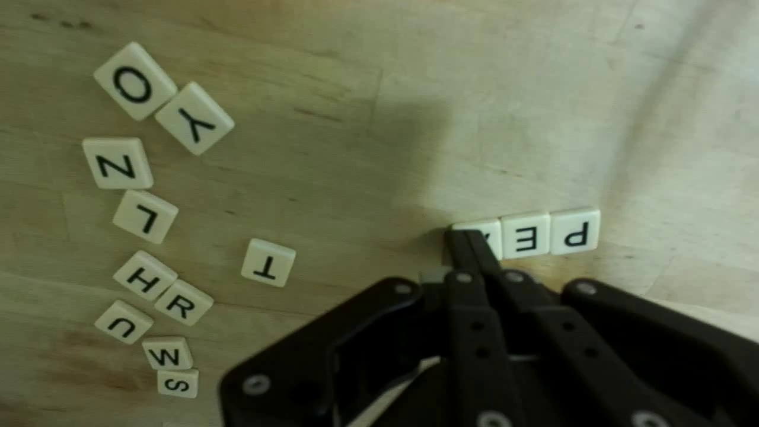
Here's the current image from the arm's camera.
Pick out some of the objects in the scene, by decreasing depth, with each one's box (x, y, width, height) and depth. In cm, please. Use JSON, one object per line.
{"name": "white letter tile", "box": [241, 238, 55, 49], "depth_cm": 17.6}
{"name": "white letter tile", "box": [113, 190, 65, 54], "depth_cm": 16.4}
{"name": "white letter tile", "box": [82, 138, 72, 51], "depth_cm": 15.2}
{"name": "white letter tile", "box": [156, 82, 79, 73], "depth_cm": 14.4}
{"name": "white letter tile", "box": [94, 42, 83, 79], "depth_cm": 13.7}

